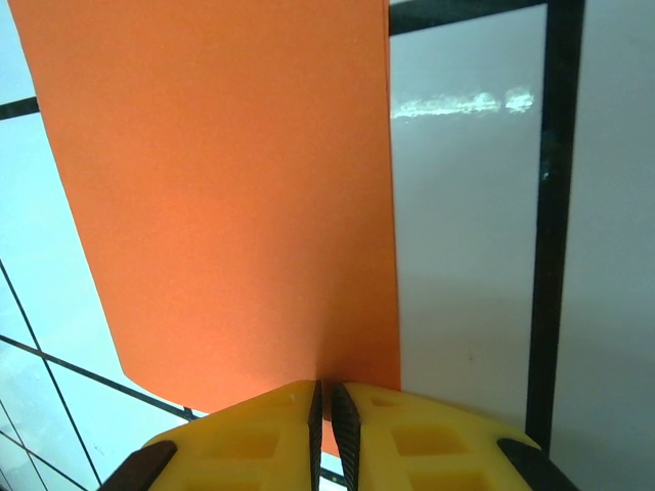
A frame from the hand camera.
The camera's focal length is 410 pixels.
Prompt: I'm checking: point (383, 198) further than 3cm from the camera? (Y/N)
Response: Y

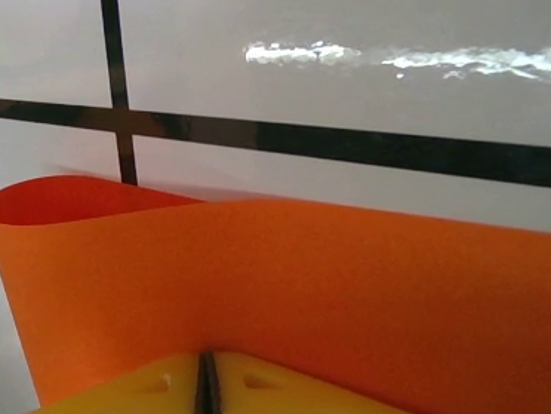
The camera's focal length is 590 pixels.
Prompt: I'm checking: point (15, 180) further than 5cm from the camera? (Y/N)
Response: Y

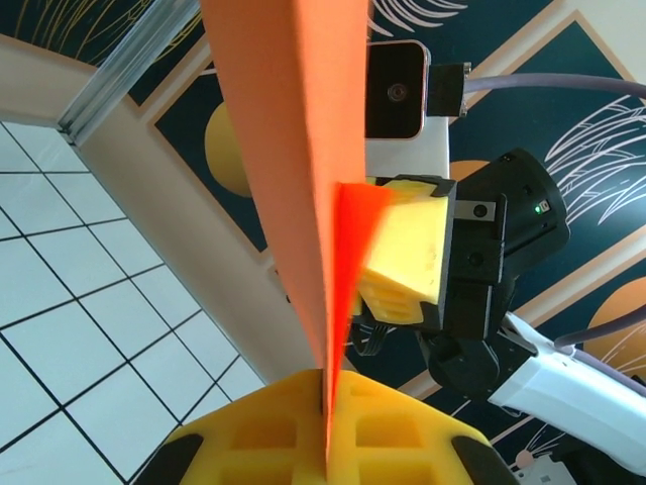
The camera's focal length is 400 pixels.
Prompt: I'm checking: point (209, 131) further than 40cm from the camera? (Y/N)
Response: Y

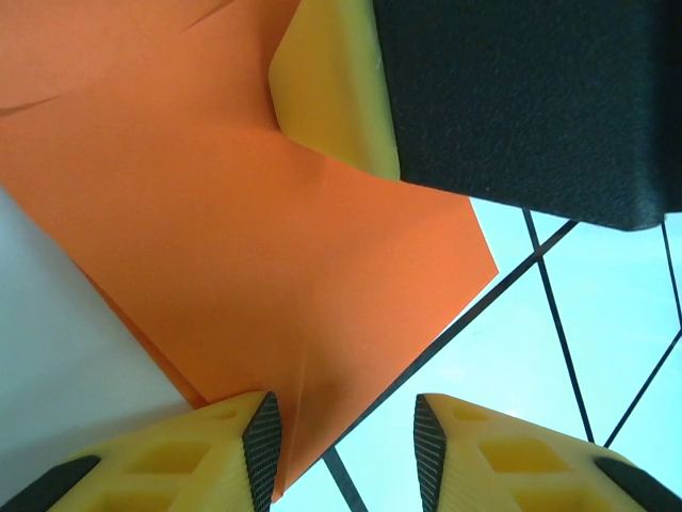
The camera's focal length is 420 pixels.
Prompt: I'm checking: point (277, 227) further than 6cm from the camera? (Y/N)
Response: Y

